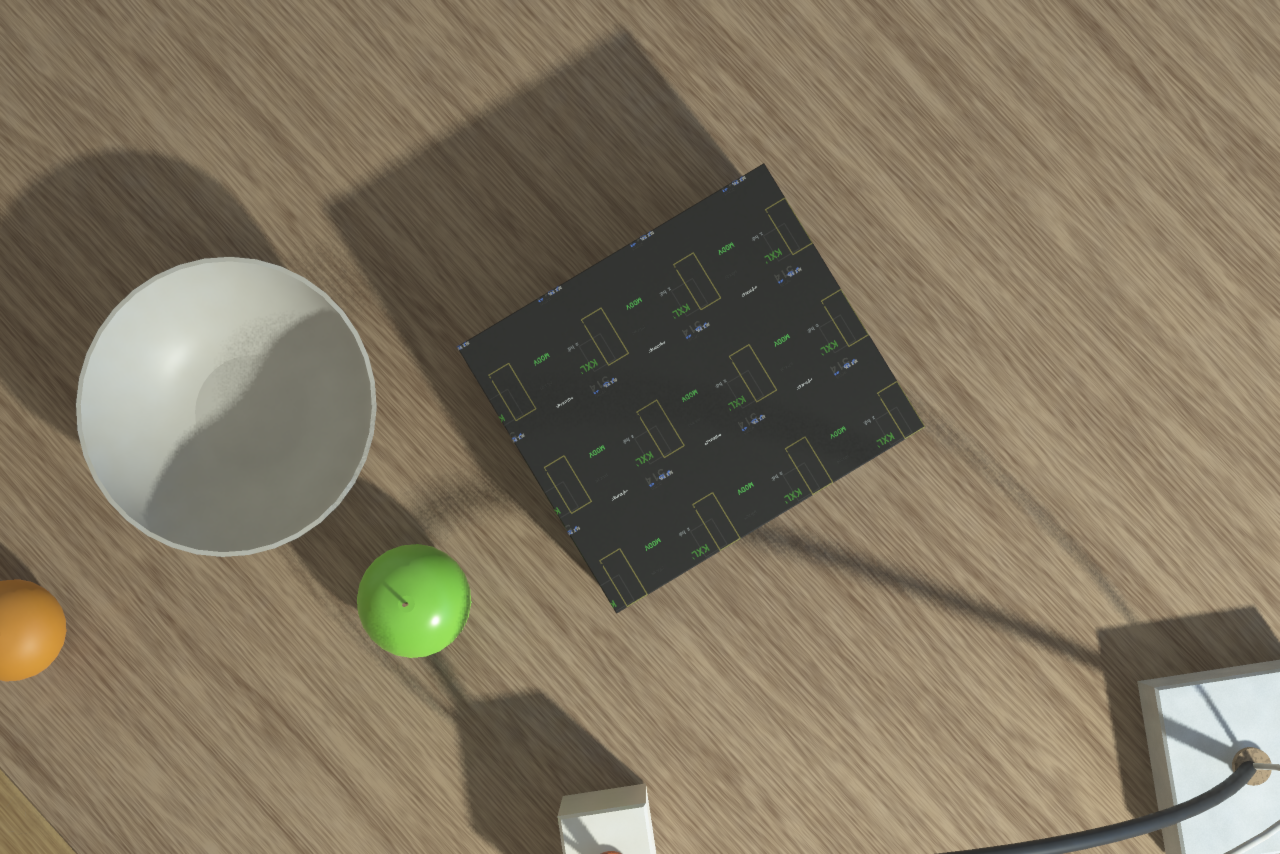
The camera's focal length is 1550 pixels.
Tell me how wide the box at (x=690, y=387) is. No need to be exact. roughly 9 in
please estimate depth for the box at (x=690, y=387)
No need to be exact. roughly 38 in
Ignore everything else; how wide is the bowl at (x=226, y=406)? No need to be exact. roughly 8 in
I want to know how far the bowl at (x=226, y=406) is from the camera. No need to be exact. roughly 42 in
